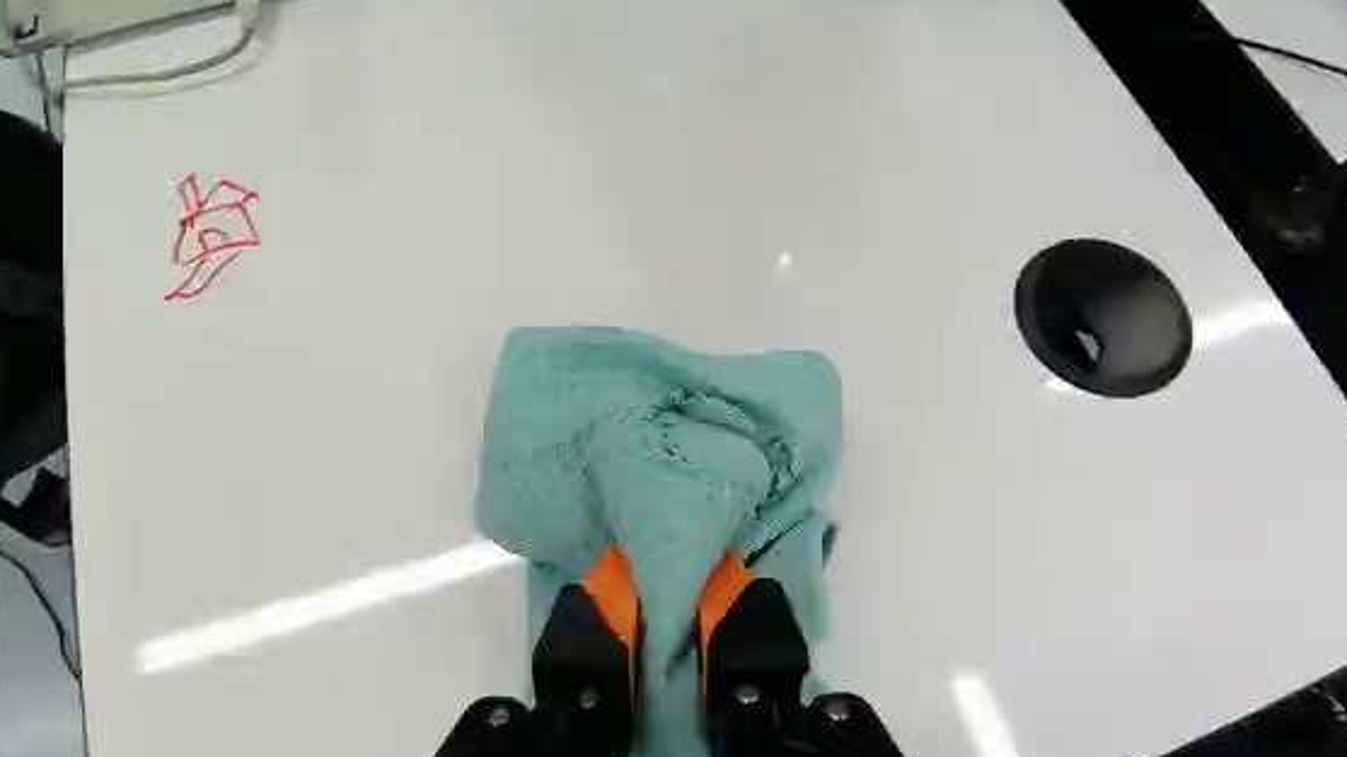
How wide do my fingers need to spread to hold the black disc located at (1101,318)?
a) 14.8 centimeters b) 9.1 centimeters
b)
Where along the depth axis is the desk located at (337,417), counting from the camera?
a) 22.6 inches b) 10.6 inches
b)
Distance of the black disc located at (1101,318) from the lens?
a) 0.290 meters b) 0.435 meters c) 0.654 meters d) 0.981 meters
a)
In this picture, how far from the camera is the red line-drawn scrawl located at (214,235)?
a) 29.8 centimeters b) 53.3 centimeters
a)
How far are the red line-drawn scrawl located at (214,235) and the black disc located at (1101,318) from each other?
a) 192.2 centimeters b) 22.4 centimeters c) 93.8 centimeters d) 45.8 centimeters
d)
